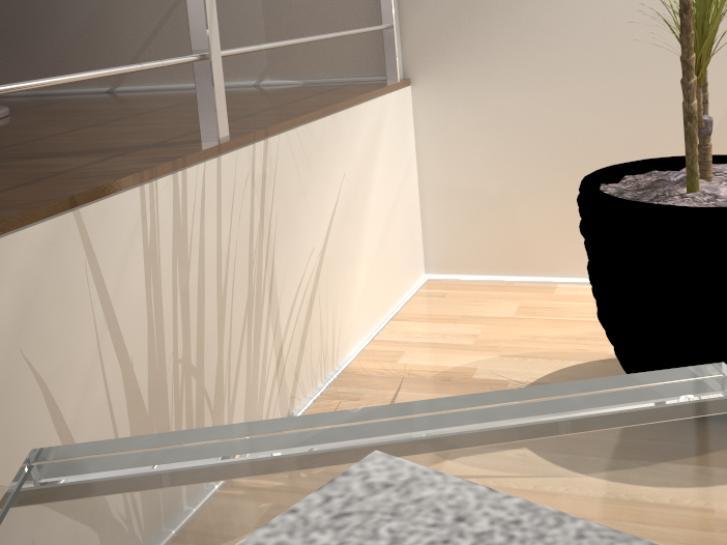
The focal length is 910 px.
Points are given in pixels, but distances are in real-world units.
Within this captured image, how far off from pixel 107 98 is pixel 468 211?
0.85 m

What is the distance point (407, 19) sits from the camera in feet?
6.21

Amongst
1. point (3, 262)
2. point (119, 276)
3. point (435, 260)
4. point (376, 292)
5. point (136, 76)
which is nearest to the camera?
point (3, 262)

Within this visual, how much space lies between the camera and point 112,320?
1.03 m

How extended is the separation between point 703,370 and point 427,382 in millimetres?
1012

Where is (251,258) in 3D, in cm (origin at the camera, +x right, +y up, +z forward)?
(-16, 2, 131)

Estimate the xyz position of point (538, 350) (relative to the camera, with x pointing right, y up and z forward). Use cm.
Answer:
(31, -13, 162)

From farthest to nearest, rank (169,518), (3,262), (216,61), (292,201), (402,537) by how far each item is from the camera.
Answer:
(292,201) > (216,61) > (3,262) > (169,518) > (402,537)

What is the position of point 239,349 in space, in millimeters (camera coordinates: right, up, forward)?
(-169, -102, 1297)

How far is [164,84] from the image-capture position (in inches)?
85.0

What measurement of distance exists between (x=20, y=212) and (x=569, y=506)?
2.13ft

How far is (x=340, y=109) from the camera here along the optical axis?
5.20ft

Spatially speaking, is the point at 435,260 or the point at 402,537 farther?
the point at 435,260

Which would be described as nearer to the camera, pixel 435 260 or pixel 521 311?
pixel 521 311

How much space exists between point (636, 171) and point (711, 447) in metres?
1.02

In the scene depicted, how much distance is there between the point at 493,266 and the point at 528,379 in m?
0.52

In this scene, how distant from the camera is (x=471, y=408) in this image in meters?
0.52

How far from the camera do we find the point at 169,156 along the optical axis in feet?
3.77

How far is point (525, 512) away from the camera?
242 mm

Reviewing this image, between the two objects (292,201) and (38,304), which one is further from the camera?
(292,201)

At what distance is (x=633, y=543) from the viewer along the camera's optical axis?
22cm

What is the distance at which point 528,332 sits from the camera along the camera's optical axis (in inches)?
67.0

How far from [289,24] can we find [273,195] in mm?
766
